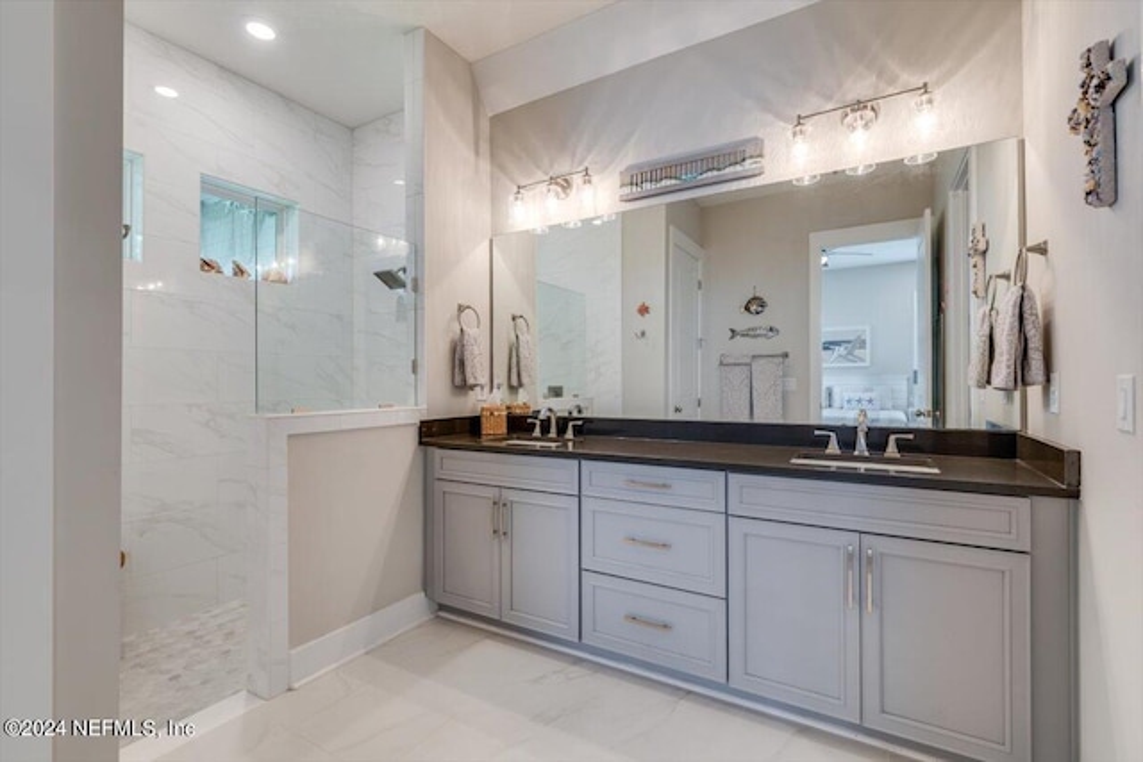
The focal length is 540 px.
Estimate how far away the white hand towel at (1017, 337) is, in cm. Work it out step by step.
Opposite edges: (1016, 284), (1015, 389)
Real span ≈ 33.8 cm
Span in the image = √((1016 − 1015)² + (389 − 284)²) = 105 px
Depth = focal length × real span / span in the image = 540 × 33.8 / 105 = 173.8 cm
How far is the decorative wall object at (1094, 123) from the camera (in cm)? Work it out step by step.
Opposite edges: (1105, 40), (1088, 205)
Real span ≈ 38.1 cm
Span in the image = √((1105 − 1088)² + (205 − 40)²) = 166 px
Depth = focal length × real span / span in the image = 540 × 38.1 / 166 = 123.9 cm
